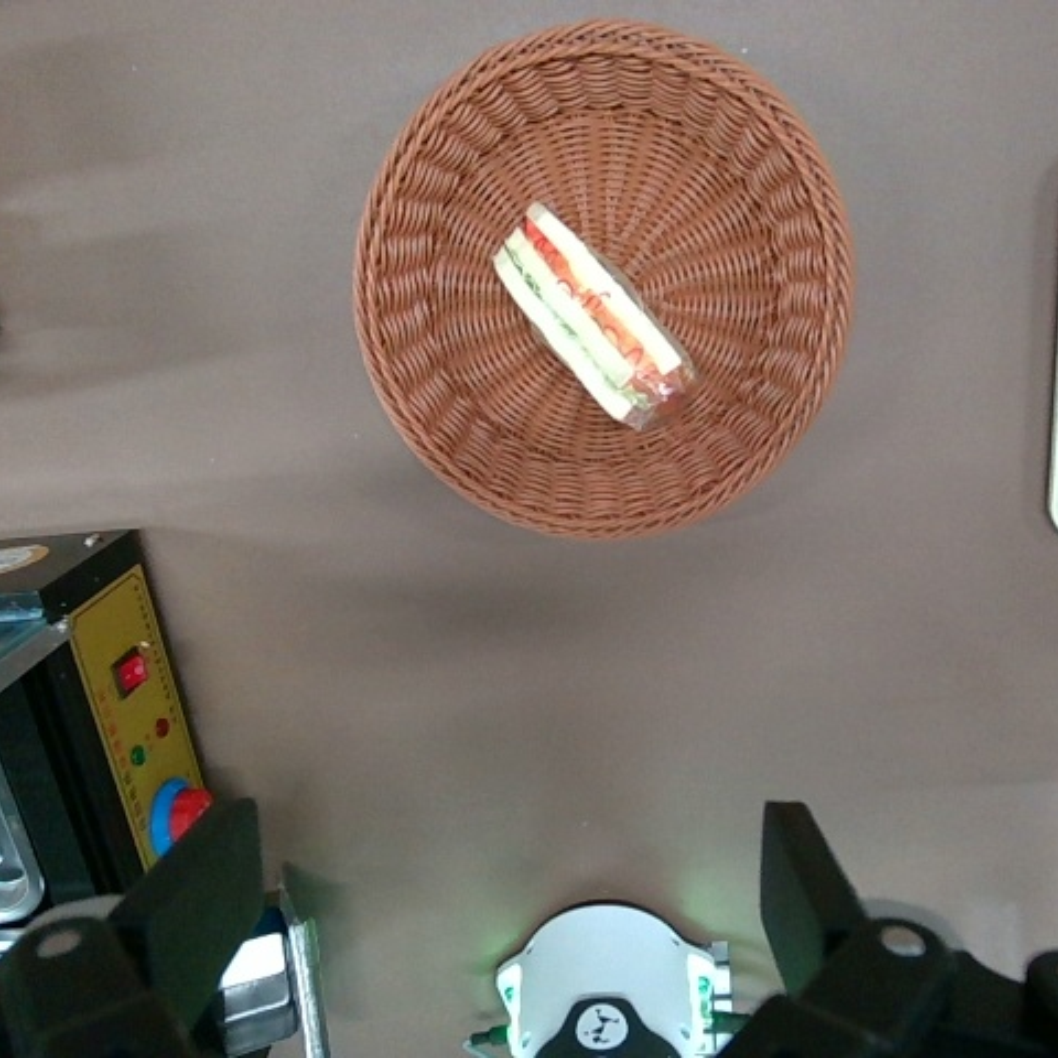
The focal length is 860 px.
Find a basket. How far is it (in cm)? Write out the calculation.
Location: (655, 144)
Edges: (355, 278), (851, 278)
Apparent size = 851 − 355 = 496 px
Actual size ≈ 28.8 cm
Depth = focal length × actual size ÷ apparent size = 860 × 28.8 ÷ 496 = 49.9 cm
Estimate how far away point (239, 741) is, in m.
0.67
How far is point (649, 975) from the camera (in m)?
0.66
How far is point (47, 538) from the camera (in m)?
0.60
